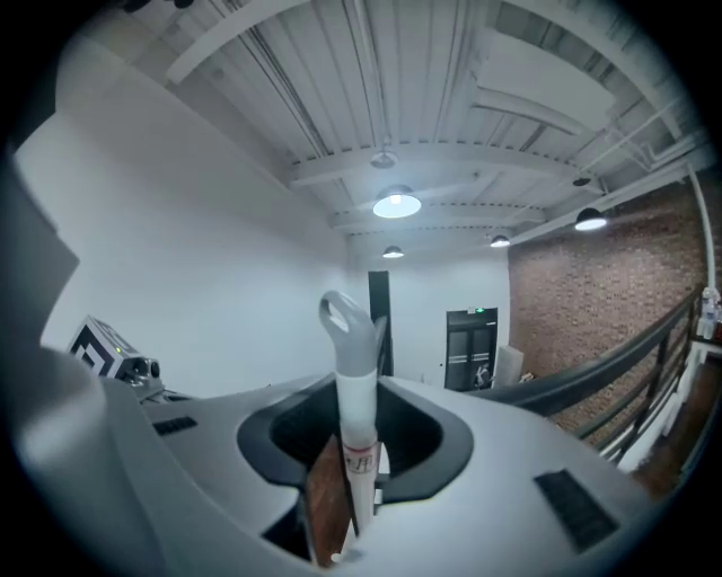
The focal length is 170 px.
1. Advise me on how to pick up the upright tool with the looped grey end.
Grip it firmly around its straight white shaft and lift it gently, keeping it clear of the gripper's edges.
2. From where this photo was taken, how far away is the round ceiling lamp @ x=396, y=204? Roughly is fine. Don't use digits.
one hundred seventy-five centimetres
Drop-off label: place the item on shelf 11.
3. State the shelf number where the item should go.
The item should go on shelf 11.
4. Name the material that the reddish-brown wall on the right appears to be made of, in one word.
Brick
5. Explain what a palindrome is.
A palindrome is a word or phrase that reads the same forwards and backwards, such as "level".
6. So how far away from us is the spot at x=480, y=196 in this picture? Roughly is fine. Don't use digits.
three hundred twelve centimetres
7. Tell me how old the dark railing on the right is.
Can't tell from the photo.
